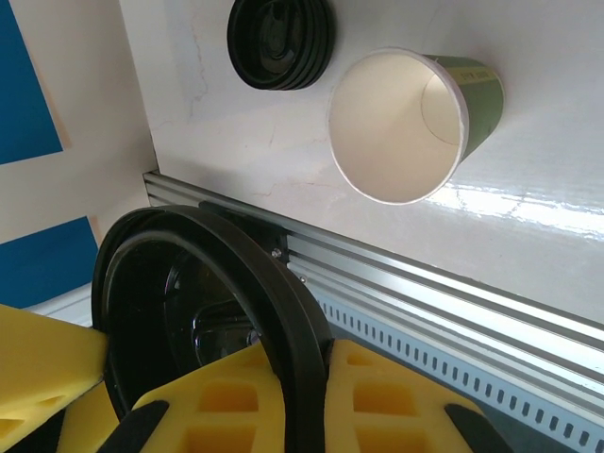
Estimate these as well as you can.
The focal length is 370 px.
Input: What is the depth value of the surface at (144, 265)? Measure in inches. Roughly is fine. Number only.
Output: 5
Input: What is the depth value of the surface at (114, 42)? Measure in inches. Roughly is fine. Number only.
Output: 26
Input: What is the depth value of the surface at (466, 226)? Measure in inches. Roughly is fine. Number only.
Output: 12
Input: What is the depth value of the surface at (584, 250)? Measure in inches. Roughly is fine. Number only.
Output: 10
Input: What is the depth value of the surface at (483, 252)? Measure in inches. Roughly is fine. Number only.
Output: 12
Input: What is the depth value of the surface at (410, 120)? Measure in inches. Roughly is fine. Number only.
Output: 11
